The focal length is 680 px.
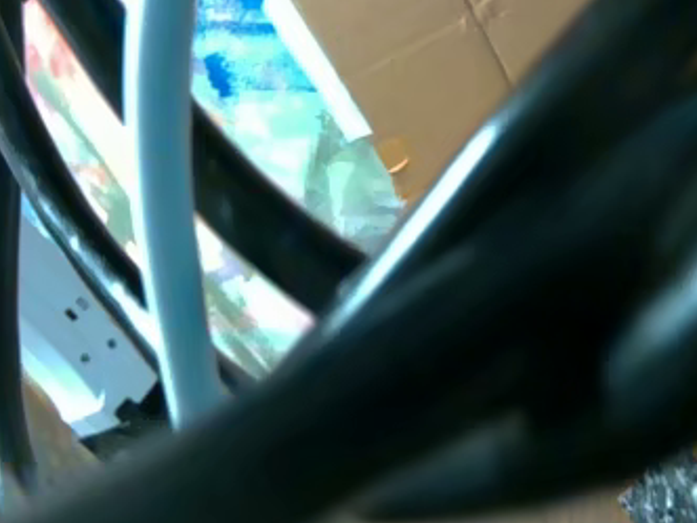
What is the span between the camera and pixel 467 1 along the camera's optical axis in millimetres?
785

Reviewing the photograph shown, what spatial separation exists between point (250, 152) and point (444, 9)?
1.214 feet

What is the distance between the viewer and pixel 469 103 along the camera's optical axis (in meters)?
0.86

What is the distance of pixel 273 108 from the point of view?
97.2 cm

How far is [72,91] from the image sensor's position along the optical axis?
42.54 inches

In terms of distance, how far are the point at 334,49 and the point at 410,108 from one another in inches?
4.82

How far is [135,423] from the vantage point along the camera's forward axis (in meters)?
0.45

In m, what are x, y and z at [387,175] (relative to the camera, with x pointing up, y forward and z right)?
(0.122, 0.973, 0.058)

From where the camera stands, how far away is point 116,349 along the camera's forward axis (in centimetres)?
44.7

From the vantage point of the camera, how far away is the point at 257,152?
1.02 meters

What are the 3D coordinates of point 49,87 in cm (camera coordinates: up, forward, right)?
(27.0, 109.2, -46.0)

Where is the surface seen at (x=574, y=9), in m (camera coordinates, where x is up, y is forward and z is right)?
(0.283, 0.746, 0.254)

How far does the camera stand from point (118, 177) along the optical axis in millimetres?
1133

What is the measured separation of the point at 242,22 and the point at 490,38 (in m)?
0.33

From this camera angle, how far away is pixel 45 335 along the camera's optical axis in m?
0.42
